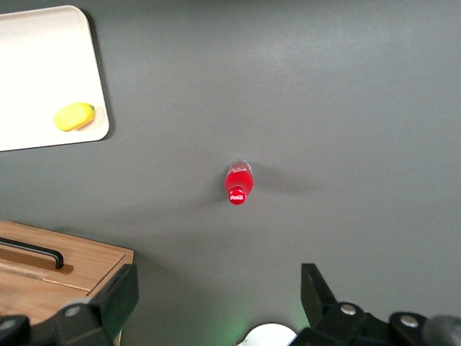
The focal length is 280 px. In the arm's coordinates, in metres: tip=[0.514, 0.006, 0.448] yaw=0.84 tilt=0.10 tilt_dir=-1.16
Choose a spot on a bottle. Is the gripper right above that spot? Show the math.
Bottle: at (238, 182)
Spot straight below the gripper: (238, 152)
Offset right in the picture ≈ 0.004 m
Offset up in the picture ≈ -0.027 m
Picture right, in the arm's axes = (cos(yaw), sin(yaw)) = (cos(0.84), sin(0.84)) = (0.667, 0.745)
Picture up, in the arm's axes = (-sin(yaw), cos(yaw)) = (-0.745, 0.667)
Move = offset right × picture right + offset up × picture up = 0.004 × (0.667, 0.745) + (-0.027) × (-0.745, 0.667) = (0.023, -0.015) m
New position = tip + move = (0.514, 0.006) + (0.023, -0.015) = (0.537, -0.009) m
Distance to move = √(0.023² + (-0.015)²) = 0.027 m
Lined up (within 0.02 m)? 0.027 ≥ 0.02, so no
